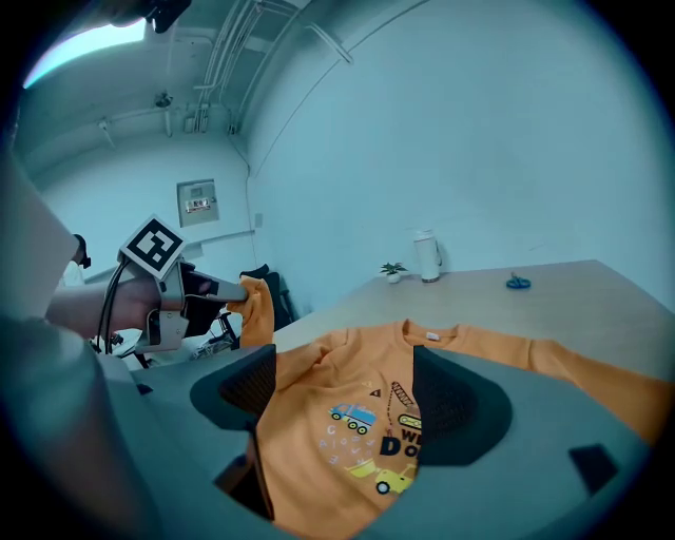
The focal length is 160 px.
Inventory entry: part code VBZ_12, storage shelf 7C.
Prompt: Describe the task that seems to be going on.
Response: Someone seems to be using hand-held grippers to fold or spread out a long-sleeved top on a table.

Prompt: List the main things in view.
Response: Orange shirt, table, potted plant, white bottle-like container, gripper, square black-and-white marker, wall box

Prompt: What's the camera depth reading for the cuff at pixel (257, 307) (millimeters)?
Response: 251

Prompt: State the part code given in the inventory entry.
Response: The part code is VBZ_12.

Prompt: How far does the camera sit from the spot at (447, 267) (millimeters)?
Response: 596

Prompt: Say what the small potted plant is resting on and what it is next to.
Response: The small potted plant is on the table, next to a tall white container.

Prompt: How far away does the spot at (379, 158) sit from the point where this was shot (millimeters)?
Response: 656

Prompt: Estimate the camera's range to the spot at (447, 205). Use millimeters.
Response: 528

